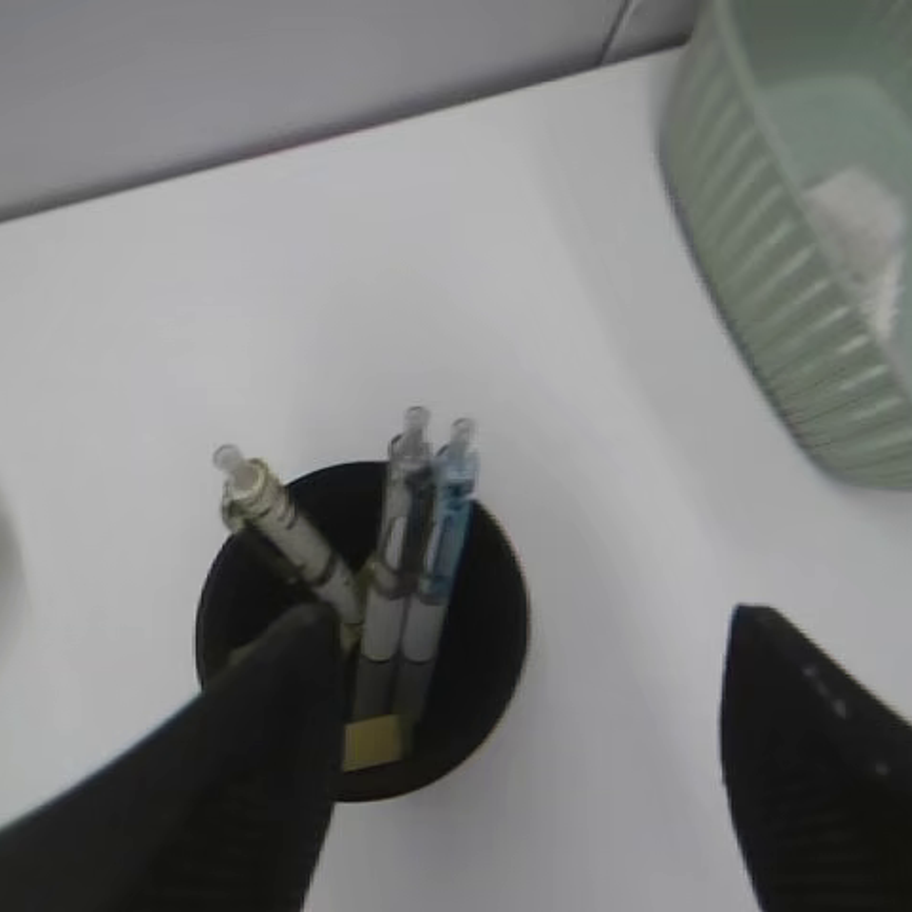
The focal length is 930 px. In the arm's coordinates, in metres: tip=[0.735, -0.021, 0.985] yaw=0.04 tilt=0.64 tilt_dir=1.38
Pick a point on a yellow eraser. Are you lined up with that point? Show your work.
Yellow eraser: at (373, 740)
Spot straight below the gripper: (430, 663)
Gap right in the picture ≈ -0.015 m
Gap up in the picture ≈ -0.020 m
Picture right, in the arm's axes = (cos(yaw), sin(yaw)) = (cos(0.04), sin(0.04)) = (0.999, 0.040)
Picture up, in the arm's axes = (-sin(yaw), cos(yaw)) = (-0.040, 0.999)
Move = gap right * picture right + gap up * picture up = -0.015 * (0.999, 0.040) + (-0.020) * (-0.040, 0.999) = (-0.014, -0.021) m
Goal = tip + move = (0.735, -0.021) + (-0.014, -0.021) = (0.721, -0.042) m
Length of the move = sqrt((-0.014)^2 + (-0.021)^2) = 0.025 m
Lined up (within 0.02 m)? 0.025 >= 0.02, so no
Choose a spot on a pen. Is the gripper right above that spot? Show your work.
Pen: at (255, 504)
Spot straight below the gripper: (430, 663)
Gap right in the picture ≈ -0.047 m
Gap up in the picture ≈ 0.036 m
Picture right, in the arm's axes = (cos(yaw), sin(yaw)) = (cos(0.04), sin(0.04)) = (0.999, 0.040)
Picture up, in the arm's axes = (-sin(yaw), cos(yaw)) = (-0.040, 0.999)
Move = gap right * picture right + gap up * picture up = -0.047 * (0.999, 0.040) + 0.036 * (-0.040, 0.999) = (-0.048, 0.034) m
Goal = tip + move = (0.735, -0.021) + (-0.048, 0.034) = (0.687, 0.013) m
Length of the move = sqrt((-0.048)^2 + 0.034^2) = 0.059 m
Lined up (within 0.02 m)? 0.059 >= 0.02, so no
